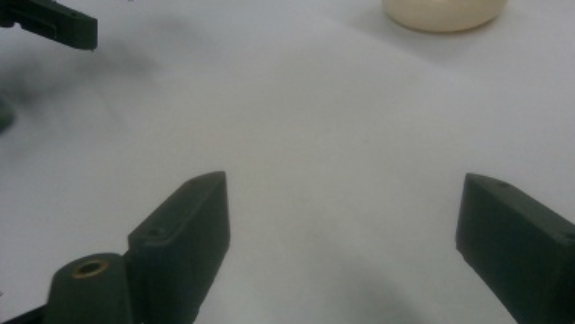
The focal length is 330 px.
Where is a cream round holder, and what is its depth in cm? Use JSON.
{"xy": [432, 8], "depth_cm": 25.4}
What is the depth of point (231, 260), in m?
0.16
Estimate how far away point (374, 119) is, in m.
0.21
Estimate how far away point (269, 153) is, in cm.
20.3
